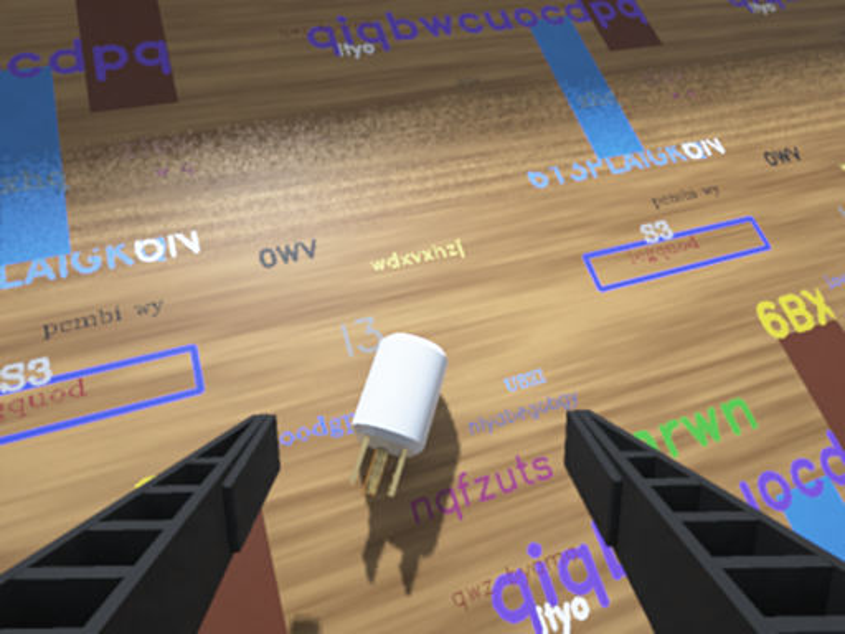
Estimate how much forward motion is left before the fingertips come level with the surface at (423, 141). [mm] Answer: 123 millimeters or so.
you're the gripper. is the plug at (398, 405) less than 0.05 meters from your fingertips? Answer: yes
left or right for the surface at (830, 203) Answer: Right.
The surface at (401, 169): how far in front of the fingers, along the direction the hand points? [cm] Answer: Roughly 11.2 centimeters ahead of the tips.
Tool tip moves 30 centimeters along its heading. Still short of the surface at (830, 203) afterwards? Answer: no
